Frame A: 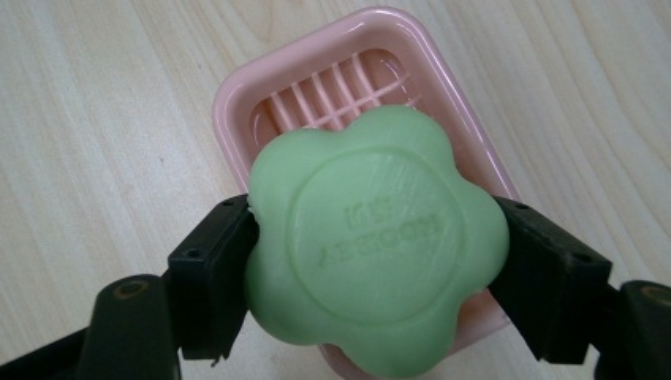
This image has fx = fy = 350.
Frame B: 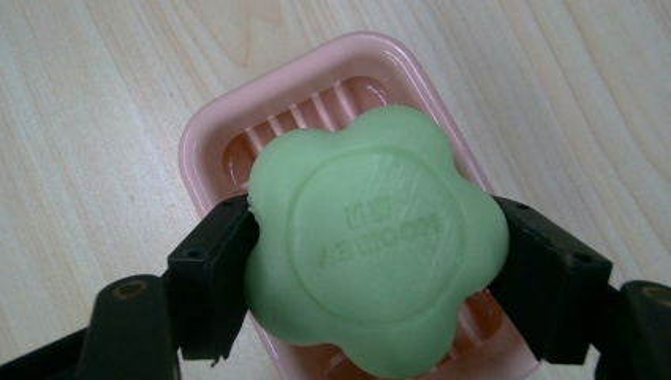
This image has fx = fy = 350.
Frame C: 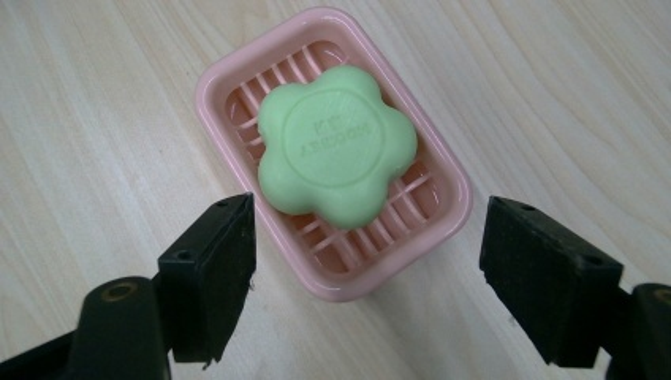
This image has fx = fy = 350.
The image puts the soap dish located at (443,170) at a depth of 15.1 cm.
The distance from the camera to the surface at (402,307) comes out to 17.2 cm.
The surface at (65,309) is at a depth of 17.3 cm.
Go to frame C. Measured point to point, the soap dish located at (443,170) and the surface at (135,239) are 15.8 cm apart.
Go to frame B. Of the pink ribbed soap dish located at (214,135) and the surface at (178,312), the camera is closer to the surface at (178,312).
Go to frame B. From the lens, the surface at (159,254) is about 13.9 cm away.
